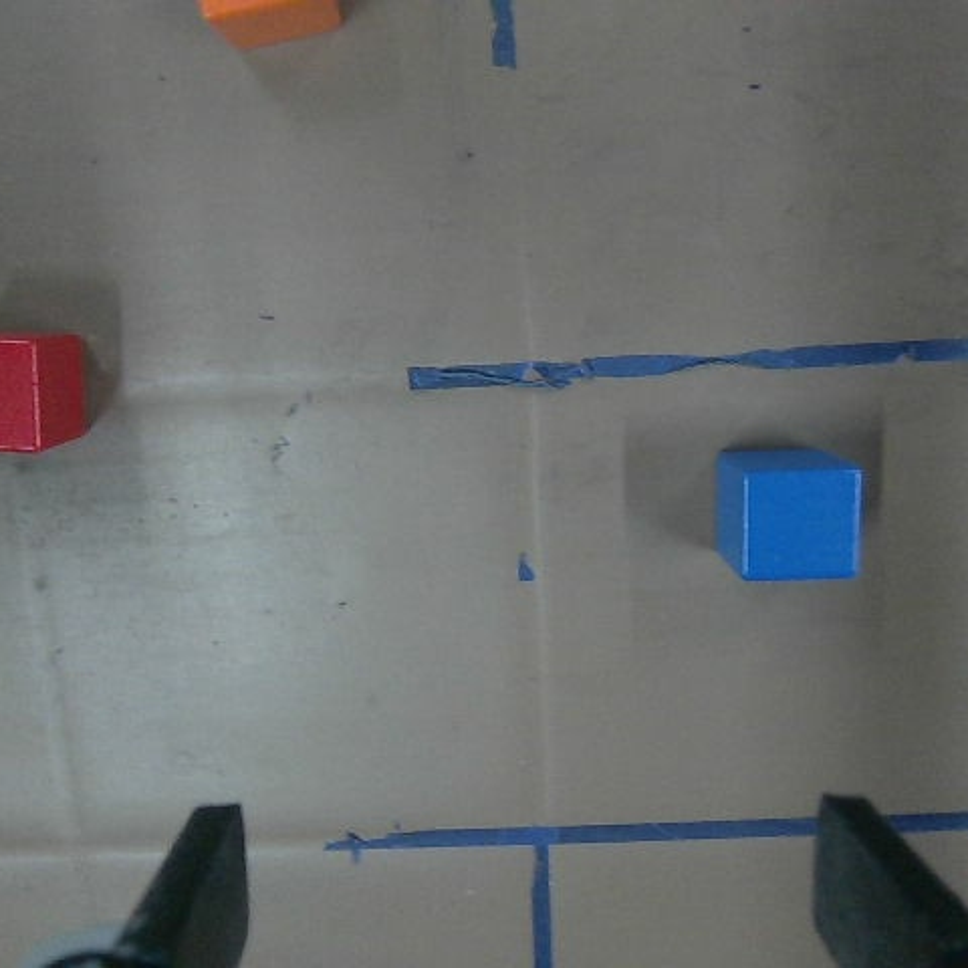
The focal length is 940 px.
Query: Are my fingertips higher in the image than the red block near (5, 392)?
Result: no
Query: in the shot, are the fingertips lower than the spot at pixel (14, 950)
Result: no
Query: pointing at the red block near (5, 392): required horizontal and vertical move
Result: 20.3cm left, 7.0cm up
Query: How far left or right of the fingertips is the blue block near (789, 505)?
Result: 12.8cm right
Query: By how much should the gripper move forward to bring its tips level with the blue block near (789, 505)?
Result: 23.9cm
